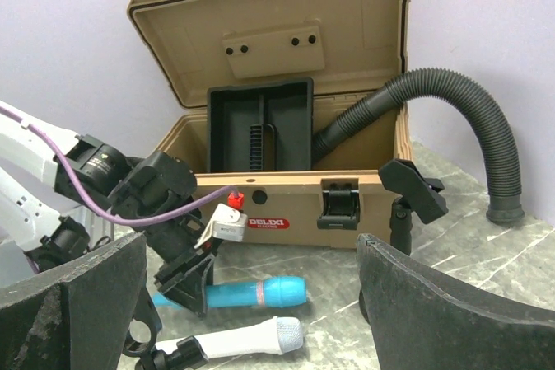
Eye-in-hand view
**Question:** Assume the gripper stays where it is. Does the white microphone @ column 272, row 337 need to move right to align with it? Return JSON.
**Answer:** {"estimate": false}

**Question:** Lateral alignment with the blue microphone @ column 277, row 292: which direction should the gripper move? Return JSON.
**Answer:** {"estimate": "right"}

